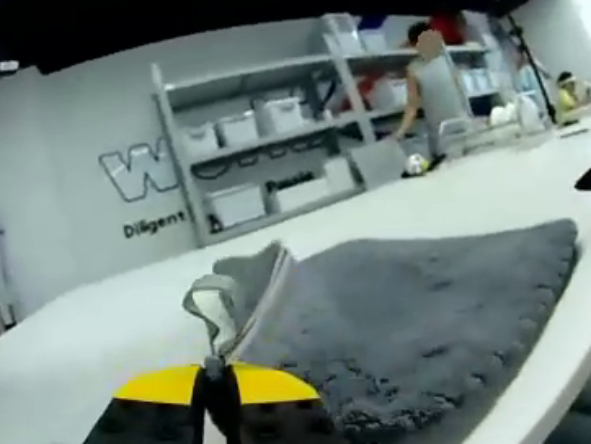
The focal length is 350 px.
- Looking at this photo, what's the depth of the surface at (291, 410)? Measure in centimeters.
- 8.1 centimeters
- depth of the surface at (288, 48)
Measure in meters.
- 3.299 meters
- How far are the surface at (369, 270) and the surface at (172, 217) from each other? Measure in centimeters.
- 267.5 centimeters
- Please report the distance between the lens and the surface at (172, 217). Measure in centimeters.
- 278.4 centimeters
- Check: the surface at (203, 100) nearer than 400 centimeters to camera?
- yes
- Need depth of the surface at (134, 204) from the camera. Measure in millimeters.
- 2658 millimeters
